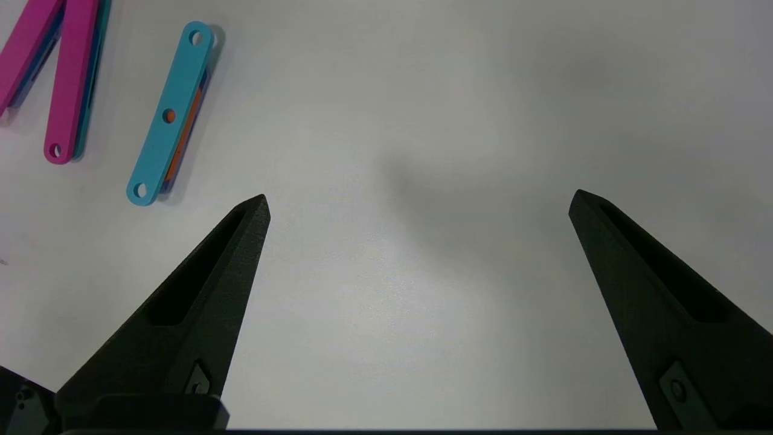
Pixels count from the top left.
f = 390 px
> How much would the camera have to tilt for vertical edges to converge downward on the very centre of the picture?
11 degrees
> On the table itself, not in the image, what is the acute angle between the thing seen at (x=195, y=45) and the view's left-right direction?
67 degrees
